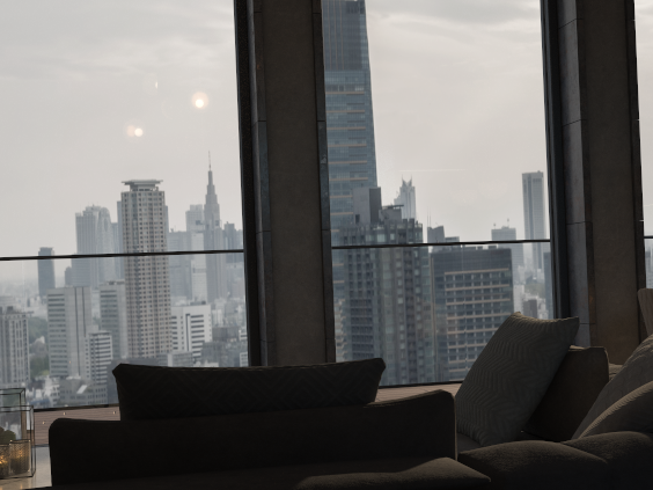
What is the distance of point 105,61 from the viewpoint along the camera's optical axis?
5738 mm

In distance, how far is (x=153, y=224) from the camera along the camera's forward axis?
5.75m

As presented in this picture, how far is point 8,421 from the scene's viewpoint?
3.36 metres

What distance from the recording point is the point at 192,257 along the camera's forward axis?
5791mm

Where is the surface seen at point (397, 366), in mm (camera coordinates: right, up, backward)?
(422, -719, -6013)

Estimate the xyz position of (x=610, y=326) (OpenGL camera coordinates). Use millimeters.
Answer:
(1688, -481, -6015)

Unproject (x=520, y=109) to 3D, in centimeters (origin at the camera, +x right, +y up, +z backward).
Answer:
(119, 83, -624)

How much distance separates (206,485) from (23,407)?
195cm

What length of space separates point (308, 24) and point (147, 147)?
3.70 feet

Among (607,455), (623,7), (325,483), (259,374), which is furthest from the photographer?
(623,7)

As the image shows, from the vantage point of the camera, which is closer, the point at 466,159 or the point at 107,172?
the point at 107,172

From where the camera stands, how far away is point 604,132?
6054mm

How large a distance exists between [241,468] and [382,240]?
4.19 m

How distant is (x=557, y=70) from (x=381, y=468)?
484 cm

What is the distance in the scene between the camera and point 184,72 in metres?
5.83

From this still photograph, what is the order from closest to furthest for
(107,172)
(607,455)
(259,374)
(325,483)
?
(325,483) → (607,455) → (259,374) → (107,172)

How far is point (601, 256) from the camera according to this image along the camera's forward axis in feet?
19.8

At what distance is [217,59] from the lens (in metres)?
5.87

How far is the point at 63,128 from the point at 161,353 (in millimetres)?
1356

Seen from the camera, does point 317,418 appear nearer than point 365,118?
Yes

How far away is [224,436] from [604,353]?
1569mm

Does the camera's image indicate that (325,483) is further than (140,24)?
No

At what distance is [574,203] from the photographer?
610cm
